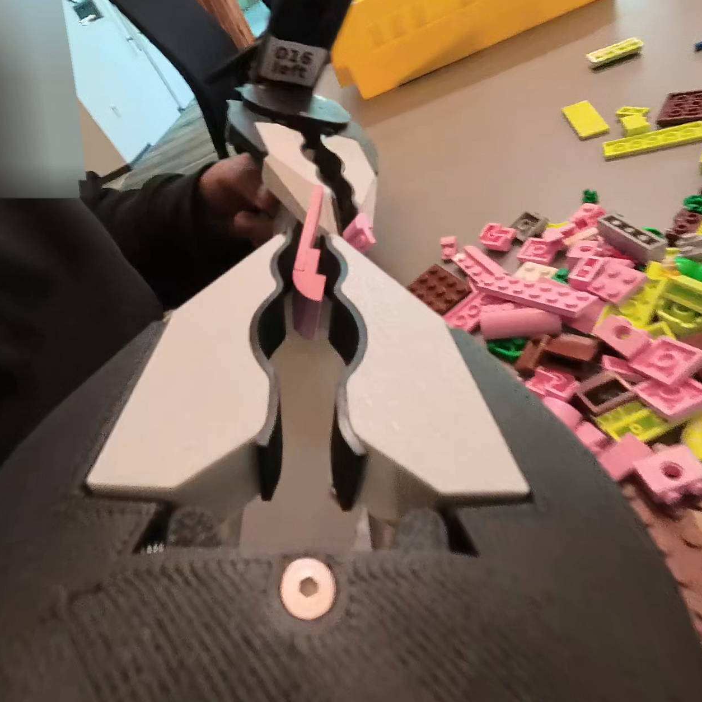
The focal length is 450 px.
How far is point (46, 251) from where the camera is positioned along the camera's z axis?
0.825 feet

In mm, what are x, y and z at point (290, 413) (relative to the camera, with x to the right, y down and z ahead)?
(-34, 30, 240)

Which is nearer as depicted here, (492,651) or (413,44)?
(492,651)

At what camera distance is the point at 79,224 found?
270mm

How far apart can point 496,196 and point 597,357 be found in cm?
14.4

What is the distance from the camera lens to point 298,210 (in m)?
0.21

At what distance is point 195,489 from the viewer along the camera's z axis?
6.6 centimetres

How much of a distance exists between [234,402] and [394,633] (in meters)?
0.04

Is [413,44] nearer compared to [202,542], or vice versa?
[202,542]

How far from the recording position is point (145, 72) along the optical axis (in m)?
4.19

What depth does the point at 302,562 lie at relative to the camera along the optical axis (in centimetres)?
5.7

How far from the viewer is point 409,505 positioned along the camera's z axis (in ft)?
0.24

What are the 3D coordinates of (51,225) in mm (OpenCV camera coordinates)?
(-190, -79, 257)

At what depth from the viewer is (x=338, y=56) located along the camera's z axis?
45.3 centimetres

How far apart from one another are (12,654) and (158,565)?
1.5cm

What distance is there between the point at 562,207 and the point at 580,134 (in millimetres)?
74

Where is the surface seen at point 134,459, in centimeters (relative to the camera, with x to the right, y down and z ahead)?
(-3.3, 1.6, 6.9)

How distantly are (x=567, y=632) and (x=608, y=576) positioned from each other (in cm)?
1.2

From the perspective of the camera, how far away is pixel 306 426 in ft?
0.76

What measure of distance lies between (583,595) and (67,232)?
30.8 cm
